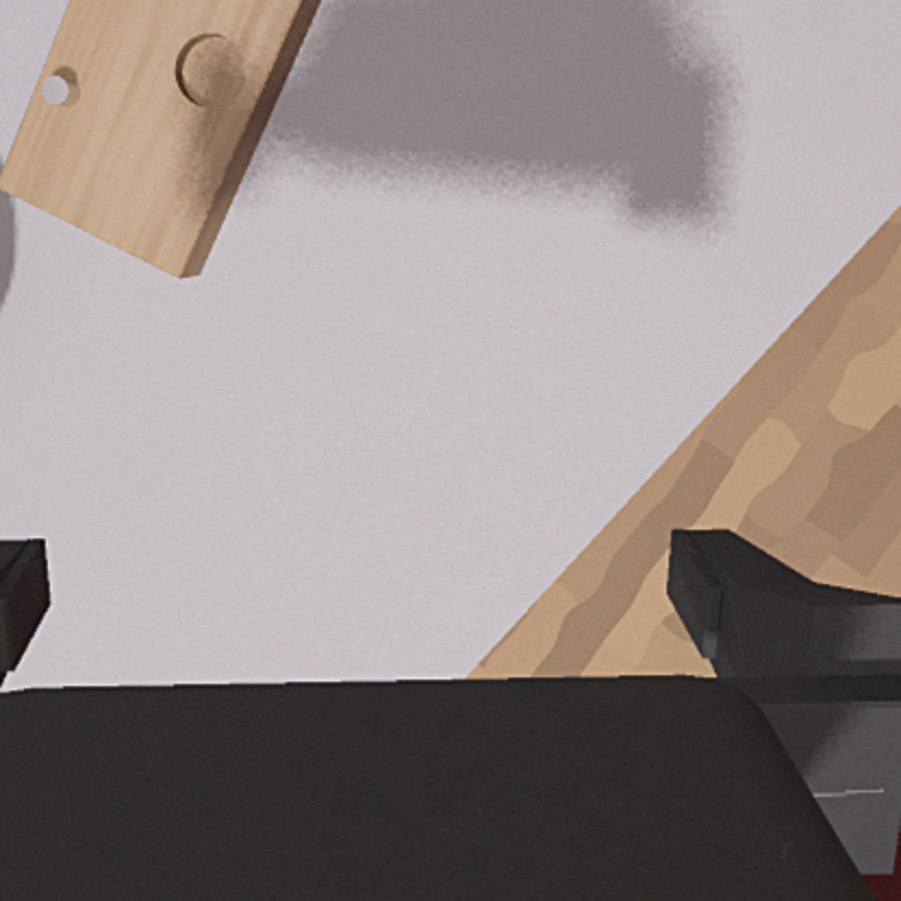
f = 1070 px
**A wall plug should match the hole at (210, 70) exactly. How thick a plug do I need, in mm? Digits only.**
19

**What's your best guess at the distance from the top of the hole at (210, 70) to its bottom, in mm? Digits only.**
6

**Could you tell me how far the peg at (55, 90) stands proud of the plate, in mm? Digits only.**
7

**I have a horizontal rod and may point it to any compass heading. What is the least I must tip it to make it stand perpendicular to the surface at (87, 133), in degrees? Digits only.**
90

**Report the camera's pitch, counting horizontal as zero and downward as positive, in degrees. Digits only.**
76

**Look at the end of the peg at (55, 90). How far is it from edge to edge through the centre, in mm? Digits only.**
7

